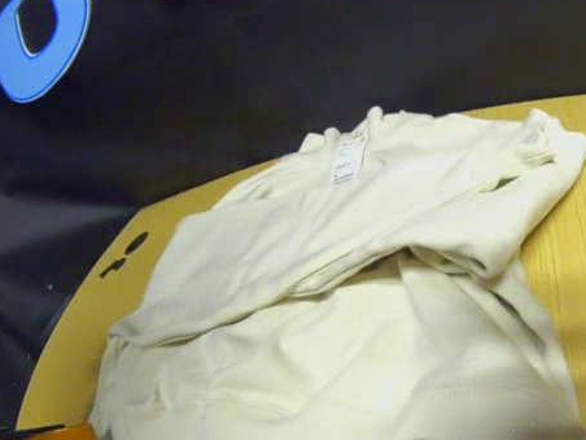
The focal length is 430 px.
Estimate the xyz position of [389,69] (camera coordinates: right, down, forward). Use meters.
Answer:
(0.099, -0.209, 0.474)

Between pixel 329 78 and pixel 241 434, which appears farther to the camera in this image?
pixel 329 78

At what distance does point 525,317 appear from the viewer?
18.9cm

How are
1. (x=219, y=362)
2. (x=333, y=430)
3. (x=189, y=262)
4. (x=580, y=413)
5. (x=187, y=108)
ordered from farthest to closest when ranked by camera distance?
1. (x=187, y=108)
2. (x=189, y=262)
3. (x=219, y=362)
4. (x=333, y=430)
5. (x=580, y=413)

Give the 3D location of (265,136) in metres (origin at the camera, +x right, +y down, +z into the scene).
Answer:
(-0.051, -0.139, 0.627)

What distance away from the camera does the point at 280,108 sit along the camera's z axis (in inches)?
22.54

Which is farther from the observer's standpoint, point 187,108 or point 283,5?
point 187,108

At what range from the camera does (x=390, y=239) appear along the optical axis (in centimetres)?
24.4

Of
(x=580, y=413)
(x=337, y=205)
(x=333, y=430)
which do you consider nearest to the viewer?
(x=580, y=413)

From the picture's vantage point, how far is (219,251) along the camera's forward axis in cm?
44.9

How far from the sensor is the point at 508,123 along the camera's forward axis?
0.39 m

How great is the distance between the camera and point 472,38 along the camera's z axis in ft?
1.32

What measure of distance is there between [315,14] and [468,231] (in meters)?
0.36

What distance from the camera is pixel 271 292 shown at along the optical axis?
12.80 inches

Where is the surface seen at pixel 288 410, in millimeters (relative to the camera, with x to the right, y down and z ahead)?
(-13, 127, 234)

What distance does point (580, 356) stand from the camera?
167 millimetres

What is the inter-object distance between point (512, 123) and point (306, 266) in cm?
27.1

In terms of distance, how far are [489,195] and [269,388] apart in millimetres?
208

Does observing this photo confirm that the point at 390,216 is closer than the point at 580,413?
No

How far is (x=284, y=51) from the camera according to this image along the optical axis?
0.49 meters

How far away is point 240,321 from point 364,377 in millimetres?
137

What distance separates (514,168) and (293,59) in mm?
342

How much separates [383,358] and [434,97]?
0.39m
